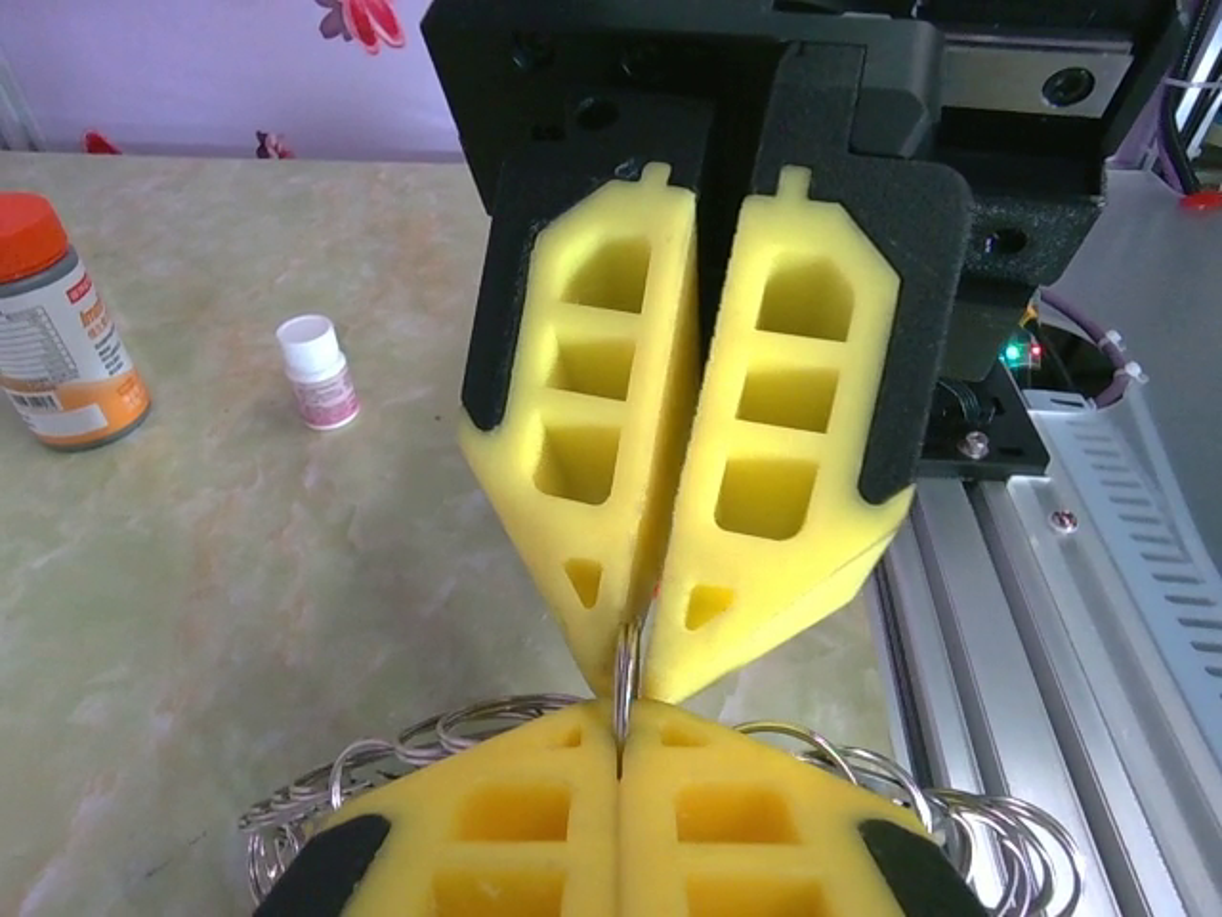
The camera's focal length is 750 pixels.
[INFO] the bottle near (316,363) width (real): 0.026 m
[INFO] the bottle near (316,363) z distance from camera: 0.351 m
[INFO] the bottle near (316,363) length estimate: 0.056 m
